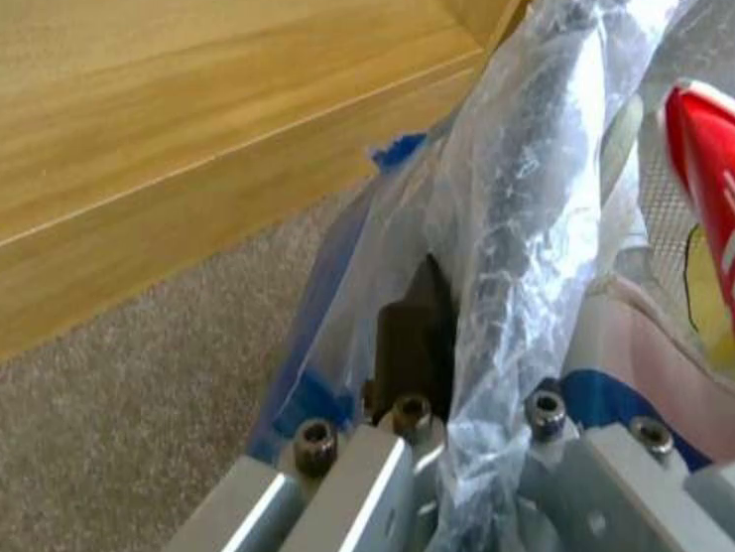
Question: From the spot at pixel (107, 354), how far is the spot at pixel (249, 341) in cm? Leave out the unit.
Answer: 8.2

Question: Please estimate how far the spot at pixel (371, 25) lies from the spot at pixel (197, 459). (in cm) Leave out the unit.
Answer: 25.6

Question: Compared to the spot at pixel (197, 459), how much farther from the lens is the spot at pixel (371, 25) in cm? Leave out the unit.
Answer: 7.6

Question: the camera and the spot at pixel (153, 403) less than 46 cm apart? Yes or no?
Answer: yes

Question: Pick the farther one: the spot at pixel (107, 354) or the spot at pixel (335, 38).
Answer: spot at pixel (335, 38)

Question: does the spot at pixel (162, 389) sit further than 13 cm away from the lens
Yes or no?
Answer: yes

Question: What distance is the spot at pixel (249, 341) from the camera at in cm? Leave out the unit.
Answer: 32.7

